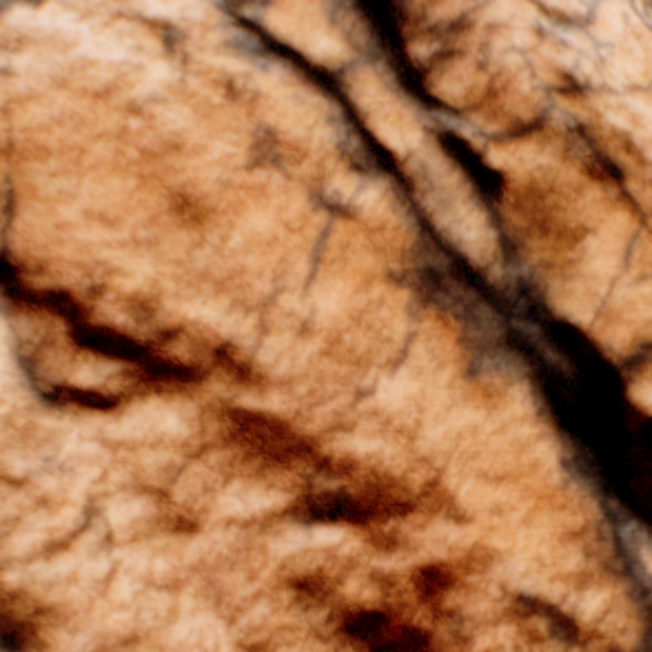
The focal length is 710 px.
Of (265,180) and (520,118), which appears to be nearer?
(265,180)

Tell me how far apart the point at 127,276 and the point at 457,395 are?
2448mm

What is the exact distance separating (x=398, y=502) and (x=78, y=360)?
2.36m

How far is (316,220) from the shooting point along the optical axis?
5.34 meters

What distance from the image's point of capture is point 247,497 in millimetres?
4869

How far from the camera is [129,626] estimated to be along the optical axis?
14.4 feet

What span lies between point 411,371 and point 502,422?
2.63 feet

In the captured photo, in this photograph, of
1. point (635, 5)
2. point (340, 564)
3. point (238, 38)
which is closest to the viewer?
point (340, 564)

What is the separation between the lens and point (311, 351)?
16.9 ft

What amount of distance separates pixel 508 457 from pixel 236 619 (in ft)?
7.57

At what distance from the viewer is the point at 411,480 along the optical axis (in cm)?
504

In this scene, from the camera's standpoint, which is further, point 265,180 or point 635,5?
point 635,5

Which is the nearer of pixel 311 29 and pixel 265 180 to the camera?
pixel 265 180

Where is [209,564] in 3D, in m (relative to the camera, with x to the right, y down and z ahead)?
(-0.78, 1.62, 4.65)

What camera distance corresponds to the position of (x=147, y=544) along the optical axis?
4581mm

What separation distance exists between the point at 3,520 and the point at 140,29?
11.6ft

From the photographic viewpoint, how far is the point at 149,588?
14.7ft

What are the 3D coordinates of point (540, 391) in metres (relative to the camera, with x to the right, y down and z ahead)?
(1.65, 0.52, 5.32)

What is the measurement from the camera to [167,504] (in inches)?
185

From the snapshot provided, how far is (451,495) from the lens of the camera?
16.6ft

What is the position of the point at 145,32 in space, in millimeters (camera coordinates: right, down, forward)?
(-1237, -1982, 5680)

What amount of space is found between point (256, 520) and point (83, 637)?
1.31 metres

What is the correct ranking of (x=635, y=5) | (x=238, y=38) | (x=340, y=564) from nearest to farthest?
(x=340, y=564)
(x=238, y=38)
(x=635, y=5)
